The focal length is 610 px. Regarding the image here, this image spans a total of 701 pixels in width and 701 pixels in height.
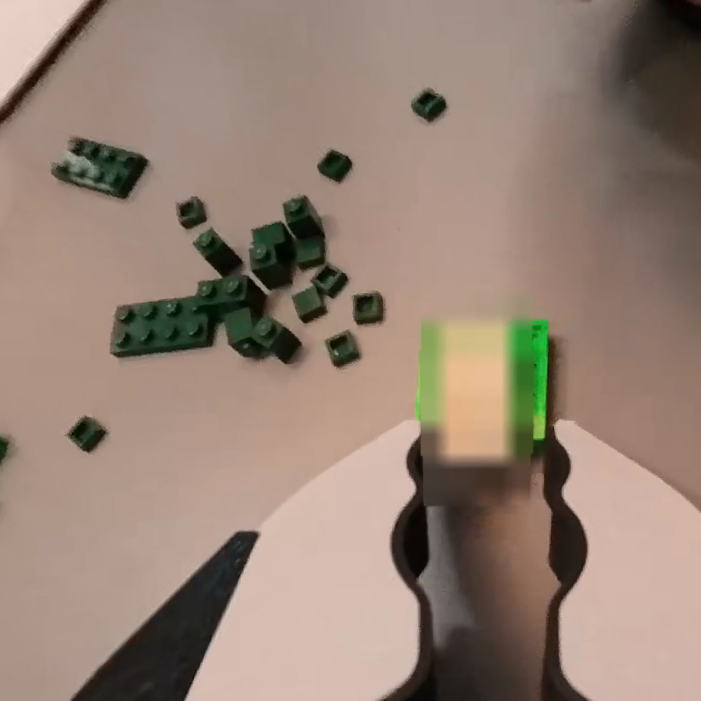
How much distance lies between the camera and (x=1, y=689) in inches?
6.65

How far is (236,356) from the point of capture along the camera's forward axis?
0.625 ft

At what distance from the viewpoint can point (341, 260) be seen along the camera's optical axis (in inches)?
7.57

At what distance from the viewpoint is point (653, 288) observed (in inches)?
5.89

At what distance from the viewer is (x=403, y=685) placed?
6.5 cm

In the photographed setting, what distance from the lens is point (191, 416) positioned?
187mm

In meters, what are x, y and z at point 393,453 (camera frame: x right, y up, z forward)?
(0.009, -0.020, 0.113)

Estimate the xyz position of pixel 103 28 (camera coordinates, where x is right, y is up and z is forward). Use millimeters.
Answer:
(-86, 115, 285)

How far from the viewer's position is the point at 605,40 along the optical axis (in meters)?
0.19

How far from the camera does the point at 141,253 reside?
0.733 ft

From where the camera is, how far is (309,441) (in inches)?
6.61
